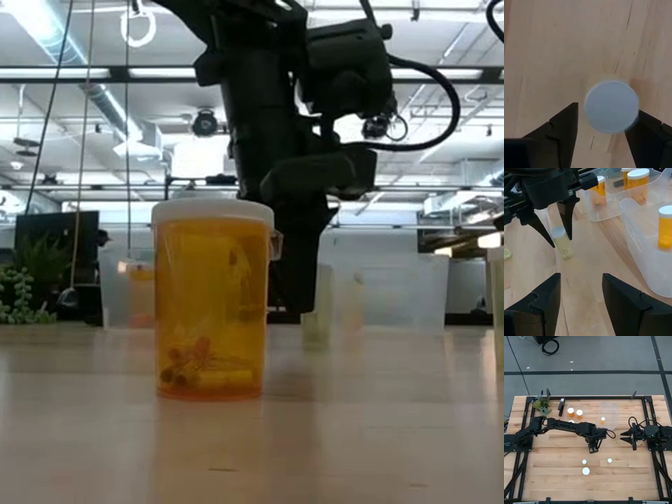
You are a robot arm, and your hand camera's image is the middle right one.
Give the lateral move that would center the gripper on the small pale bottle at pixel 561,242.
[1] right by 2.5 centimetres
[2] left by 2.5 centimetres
[2]

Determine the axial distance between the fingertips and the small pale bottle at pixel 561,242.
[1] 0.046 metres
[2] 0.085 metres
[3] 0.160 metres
[3]

